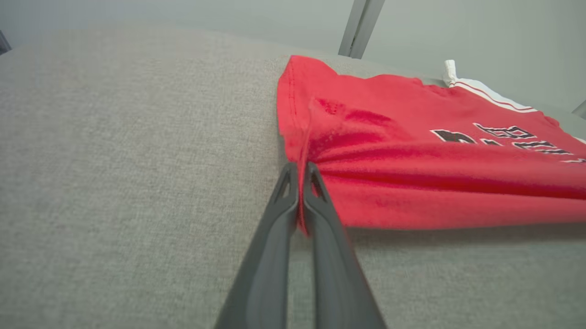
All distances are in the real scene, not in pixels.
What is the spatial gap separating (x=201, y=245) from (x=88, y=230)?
63mm

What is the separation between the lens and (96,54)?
0.239m

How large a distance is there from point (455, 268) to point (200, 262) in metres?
0.160

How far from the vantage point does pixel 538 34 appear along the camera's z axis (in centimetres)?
62.6

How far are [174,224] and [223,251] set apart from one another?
34 millimetres

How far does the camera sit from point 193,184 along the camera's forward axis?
0.147 metres

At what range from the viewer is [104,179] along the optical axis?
0.137 m

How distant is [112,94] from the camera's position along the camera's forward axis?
0.632ft

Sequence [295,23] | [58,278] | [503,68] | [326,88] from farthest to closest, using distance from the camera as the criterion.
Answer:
1. [503,68]
2. [295,23]
3. [326,88]
4. [58,278]

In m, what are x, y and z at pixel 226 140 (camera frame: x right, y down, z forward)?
(-0.054, -0.012, 0.177)

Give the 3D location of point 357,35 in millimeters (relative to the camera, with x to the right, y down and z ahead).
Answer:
(183, -346, 637)

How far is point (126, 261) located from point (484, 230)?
0.788 feet

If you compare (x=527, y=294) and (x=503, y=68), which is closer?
(x=527, y=294)

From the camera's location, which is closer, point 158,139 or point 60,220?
point 60,220

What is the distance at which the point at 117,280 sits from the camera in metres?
0.106

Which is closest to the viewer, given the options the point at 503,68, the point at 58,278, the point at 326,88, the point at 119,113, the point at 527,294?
the point at 58,278

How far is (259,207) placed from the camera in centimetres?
14.5

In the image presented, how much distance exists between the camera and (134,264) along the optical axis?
0.366 feet

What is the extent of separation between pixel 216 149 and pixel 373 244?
13.1 cm

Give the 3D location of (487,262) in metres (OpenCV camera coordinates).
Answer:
(0.135, 0.076, 0.148)

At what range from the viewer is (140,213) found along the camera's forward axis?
128mm

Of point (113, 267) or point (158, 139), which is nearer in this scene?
point (113, 267)

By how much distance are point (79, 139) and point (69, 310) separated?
0.378 feet
